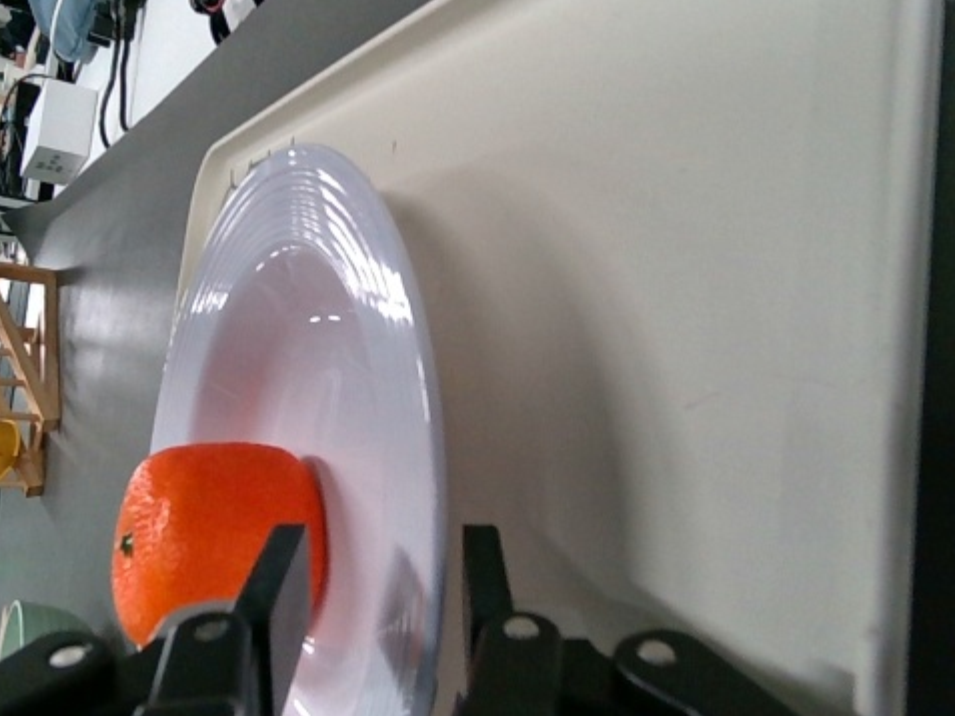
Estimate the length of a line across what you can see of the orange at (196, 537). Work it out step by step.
Actual span ≈ 6.2 cm
Endpoints: (112, 556), (325, 509)
Span in the image = √((325 − 112)² + (556 − 509)²) = 218 px
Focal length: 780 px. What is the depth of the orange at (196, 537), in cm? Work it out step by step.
Distance = focal length × actual span ÷ span in the image = 780 × 6.2 ÷ 218 = 22.2 cm
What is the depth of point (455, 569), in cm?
19.7
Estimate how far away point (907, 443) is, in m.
0.11
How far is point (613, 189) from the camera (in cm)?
16.9
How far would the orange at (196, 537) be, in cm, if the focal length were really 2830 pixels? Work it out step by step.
Distance = focal length × actual span ÷ span in the image = 2830 × 6.2 ÷ 218 = 80.5 cm
